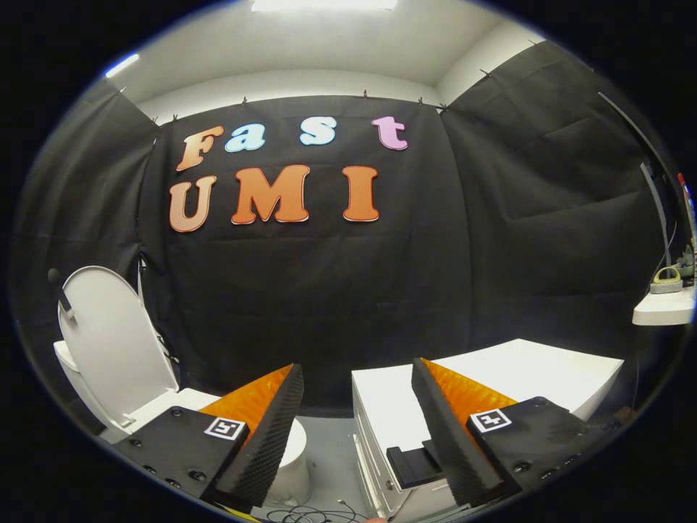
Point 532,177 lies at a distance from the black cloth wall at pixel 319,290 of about 121.4cm.
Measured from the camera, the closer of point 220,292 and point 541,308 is point 541,308.
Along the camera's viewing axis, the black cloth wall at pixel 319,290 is 112.5cm out.
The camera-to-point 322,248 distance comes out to 113.2cm.
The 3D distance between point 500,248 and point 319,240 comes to 89.5cm.
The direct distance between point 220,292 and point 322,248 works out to 60.9cm.
